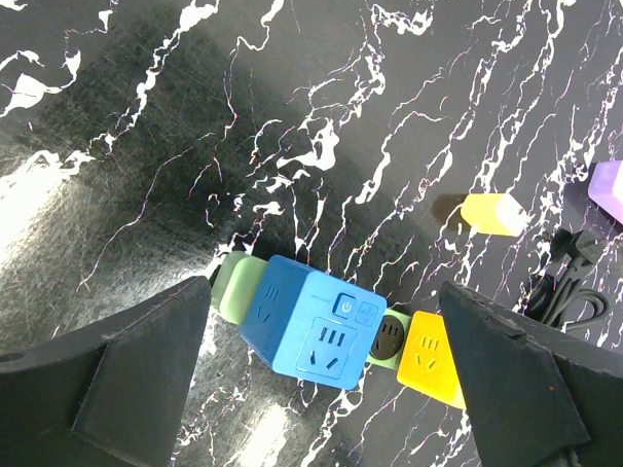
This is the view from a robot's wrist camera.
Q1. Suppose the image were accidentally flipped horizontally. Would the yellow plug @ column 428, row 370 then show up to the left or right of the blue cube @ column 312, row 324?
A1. Left

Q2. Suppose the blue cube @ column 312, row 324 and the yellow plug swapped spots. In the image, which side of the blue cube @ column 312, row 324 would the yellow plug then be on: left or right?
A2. Left

